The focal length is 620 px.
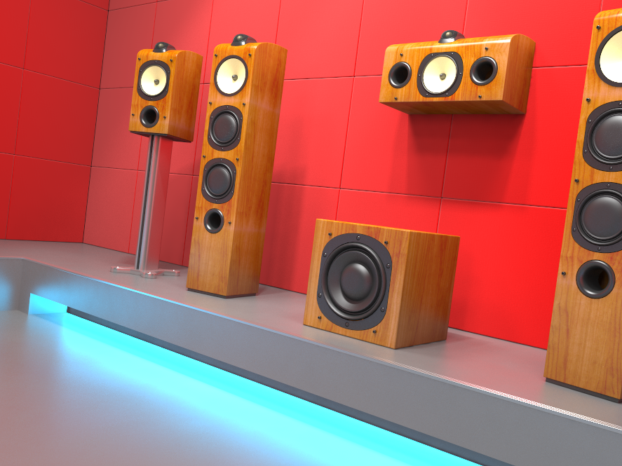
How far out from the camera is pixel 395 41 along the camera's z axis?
2.64 meters

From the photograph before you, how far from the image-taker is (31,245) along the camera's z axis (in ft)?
11.5

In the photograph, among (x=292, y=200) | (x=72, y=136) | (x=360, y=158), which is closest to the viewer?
(x=360, y=158)

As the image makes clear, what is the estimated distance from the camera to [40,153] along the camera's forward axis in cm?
375

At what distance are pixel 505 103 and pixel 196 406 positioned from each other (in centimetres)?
143

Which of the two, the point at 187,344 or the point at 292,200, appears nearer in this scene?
the point at 187,344

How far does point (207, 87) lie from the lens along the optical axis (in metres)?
3.36

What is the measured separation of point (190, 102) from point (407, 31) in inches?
40.6

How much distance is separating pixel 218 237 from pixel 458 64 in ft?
3.65

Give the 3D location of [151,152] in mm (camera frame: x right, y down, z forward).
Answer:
(-727, -366, 2828)

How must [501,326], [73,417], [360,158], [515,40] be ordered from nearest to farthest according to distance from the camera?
[73,417]
[515,40]
[501,326]
[360,158]

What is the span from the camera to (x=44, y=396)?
1800 millimetres

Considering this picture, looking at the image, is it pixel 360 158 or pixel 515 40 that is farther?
pixel 360 158

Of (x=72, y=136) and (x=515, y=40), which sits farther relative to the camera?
(x=72, y=136)

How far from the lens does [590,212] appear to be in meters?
1.62

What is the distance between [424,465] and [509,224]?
1.01 m

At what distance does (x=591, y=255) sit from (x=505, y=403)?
462 mm

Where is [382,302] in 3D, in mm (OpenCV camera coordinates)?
(218, 212, 1896)

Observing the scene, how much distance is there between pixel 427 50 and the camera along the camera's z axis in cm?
228

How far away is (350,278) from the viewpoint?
197 cm

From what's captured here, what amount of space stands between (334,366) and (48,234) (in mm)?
2700

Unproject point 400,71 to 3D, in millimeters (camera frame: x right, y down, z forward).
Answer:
(341, -617, 2384)

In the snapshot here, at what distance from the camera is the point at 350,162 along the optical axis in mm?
2748
